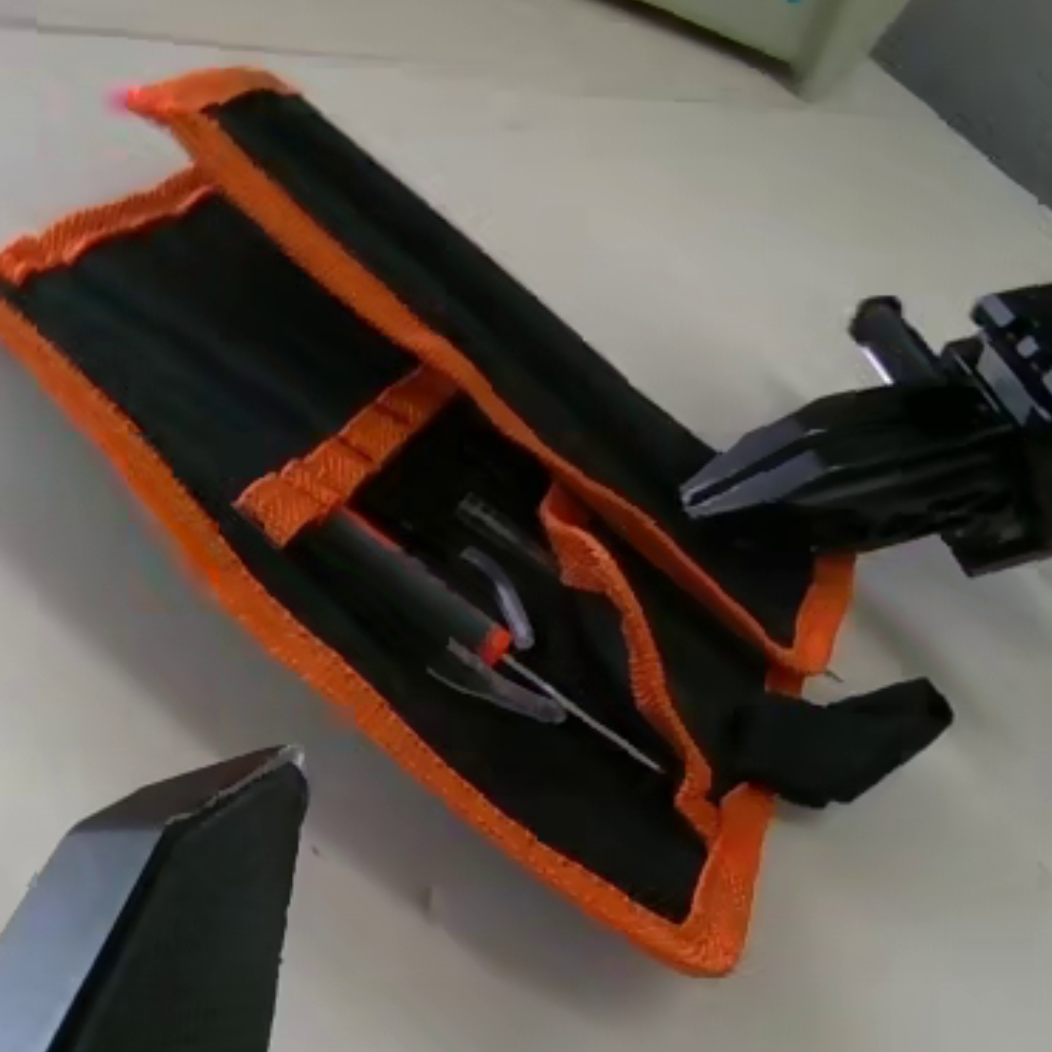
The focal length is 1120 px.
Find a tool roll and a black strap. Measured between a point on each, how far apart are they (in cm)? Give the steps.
Tool roll: at (385, 453), depth: about 20.7 cm
Black strap: at (820, 757), depth: about 21.2 cm
Offset across the image: about 9.9 cm
Depth offset = 21.2 - 20.7 = 0.5 cm
Straight-line distance = sqrt(offset across the image^2 + depth offset^2) = sqrt(9.9^2 + 0.5^2) = 9.9 cm
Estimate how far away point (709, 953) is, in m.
0.169
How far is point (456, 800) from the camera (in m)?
0.153
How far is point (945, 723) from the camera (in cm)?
23.1
